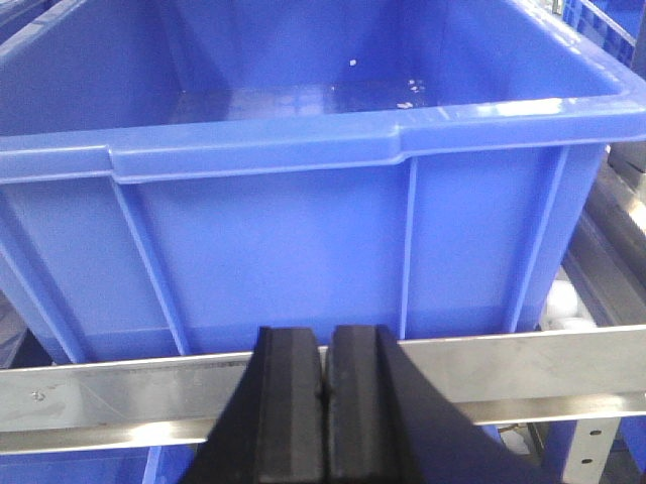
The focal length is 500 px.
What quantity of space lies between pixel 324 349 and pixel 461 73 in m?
0.295

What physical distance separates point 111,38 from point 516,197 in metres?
0.398

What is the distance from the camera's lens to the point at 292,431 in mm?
81

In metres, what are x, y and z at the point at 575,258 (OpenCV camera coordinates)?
(0.219, 0.029, 0.447)

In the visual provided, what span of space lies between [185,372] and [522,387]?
217mm

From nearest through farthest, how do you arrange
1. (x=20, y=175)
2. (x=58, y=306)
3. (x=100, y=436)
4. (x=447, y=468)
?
(x=447, y=468)
(x=20, y=175)
(x=58, y=306)
(x=100, y=436)

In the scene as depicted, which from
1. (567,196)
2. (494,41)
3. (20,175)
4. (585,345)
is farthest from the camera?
(494,41)

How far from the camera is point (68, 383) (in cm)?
31.7

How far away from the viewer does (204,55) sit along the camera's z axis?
0.649 m

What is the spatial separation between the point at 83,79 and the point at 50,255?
0.196 meters

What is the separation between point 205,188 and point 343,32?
466mm

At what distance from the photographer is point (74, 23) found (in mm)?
400

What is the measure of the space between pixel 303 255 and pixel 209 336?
89 mm

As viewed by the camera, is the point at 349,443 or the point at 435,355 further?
the point at 435,355

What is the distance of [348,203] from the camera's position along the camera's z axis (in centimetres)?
25.3

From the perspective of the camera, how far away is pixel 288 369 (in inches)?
3.77

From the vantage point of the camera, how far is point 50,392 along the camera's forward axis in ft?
1.053

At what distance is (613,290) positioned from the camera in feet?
1.354

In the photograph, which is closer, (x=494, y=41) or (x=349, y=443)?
(x=349, y=443)

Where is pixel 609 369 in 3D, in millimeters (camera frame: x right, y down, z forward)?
(181, 93, 328)

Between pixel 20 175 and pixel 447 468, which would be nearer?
pixel 447 468

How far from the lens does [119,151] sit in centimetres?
21.1

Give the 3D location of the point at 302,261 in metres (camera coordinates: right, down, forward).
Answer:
(-0.014, 0.020, 0.278)
